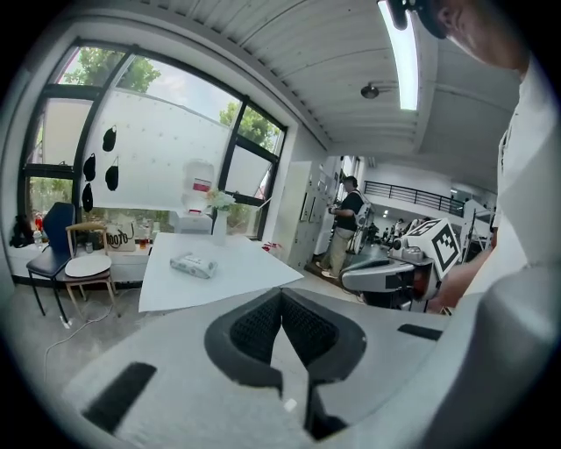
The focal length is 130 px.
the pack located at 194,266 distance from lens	46 cm
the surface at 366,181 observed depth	641 cm
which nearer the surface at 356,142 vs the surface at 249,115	the surface at 249,115
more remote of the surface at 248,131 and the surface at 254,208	the surface at 254,208
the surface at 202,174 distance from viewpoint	102 cm
